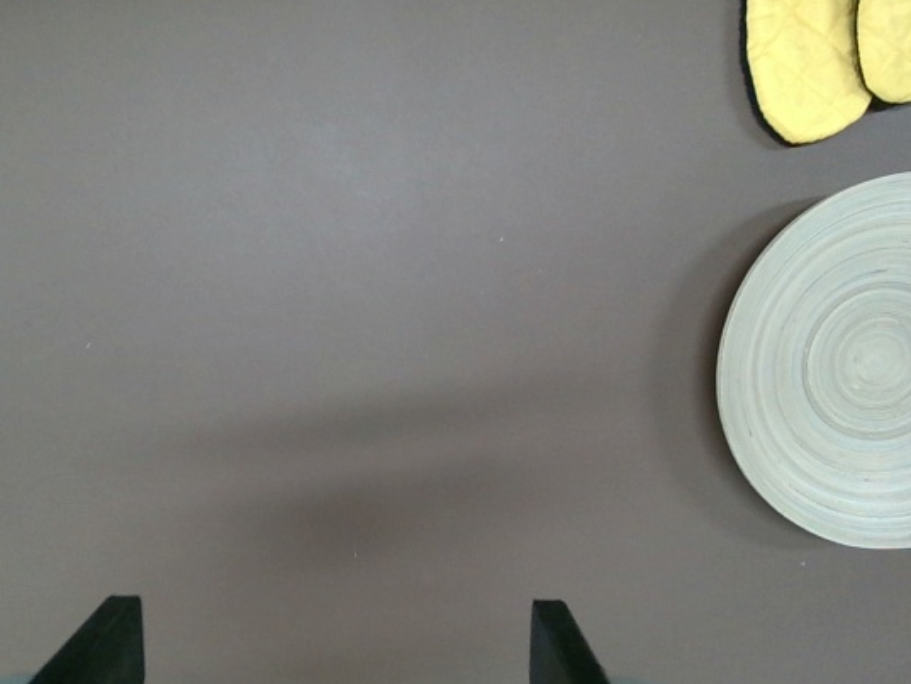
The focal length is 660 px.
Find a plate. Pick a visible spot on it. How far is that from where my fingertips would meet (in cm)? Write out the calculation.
Where the fingertips would meet: pixel (340, 612), depth ≈ 16.4 cm
Plate: pixel (820, 347), depth ≈ 52.4 cm
Ahead = object depth − fingertip depth = 52.4 − 16.4 = 36.0 cm
Right of the fingertips ≈ 36.3 cm
Down from the fingertips ≈ -7.6 cm
Distance = √(ahead² + right² + down²) = √(36.0² + 36.3² + (-7.6)²) = 51.7 cm
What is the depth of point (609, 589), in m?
0.563
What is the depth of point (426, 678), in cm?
57.1
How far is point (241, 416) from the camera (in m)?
0.536
